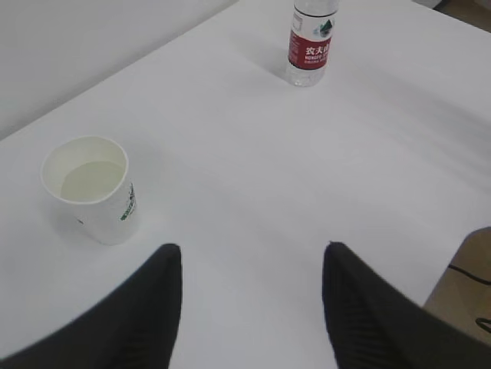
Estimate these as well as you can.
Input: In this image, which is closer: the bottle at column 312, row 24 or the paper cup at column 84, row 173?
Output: It looks like the paper cup is nearer.
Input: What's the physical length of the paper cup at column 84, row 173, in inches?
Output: Around 4.8in long.
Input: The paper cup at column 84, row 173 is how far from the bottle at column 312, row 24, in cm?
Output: They're about 37.0cm apart.
